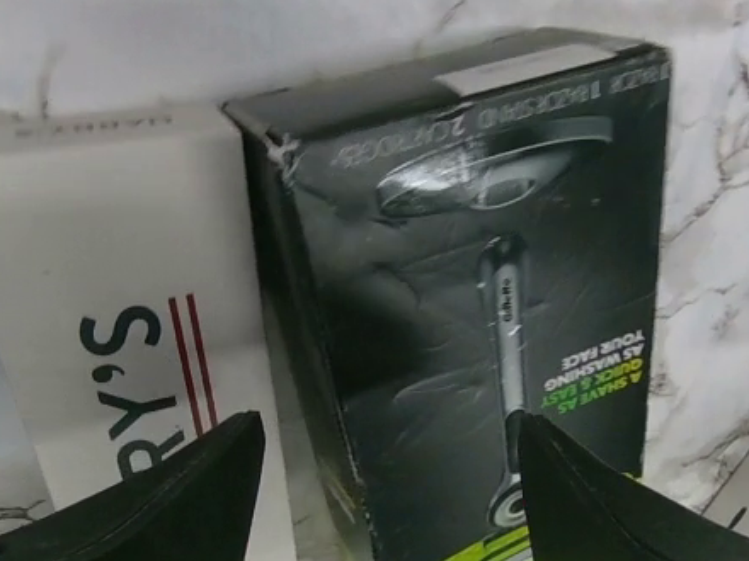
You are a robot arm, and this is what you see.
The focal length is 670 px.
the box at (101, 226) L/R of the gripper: left
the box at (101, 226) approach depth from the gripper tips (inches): 1.0
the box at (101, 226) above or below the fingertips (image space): above
